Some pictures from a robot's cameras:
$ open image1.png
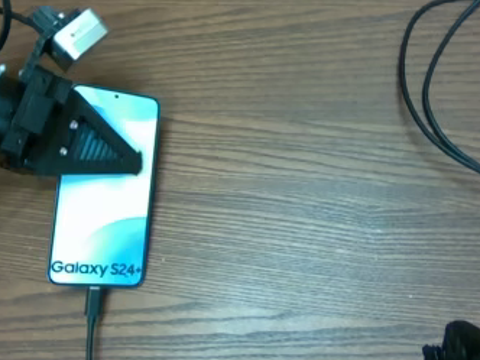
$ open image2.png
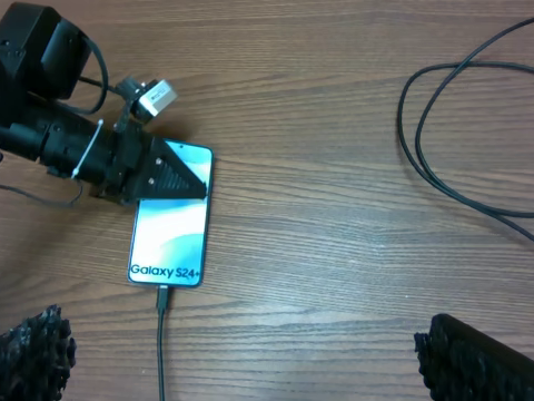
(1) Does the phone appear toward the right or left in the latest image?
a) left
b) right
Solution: a
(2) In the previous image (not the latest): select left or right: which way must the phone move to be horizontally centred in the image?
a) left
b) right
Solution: b
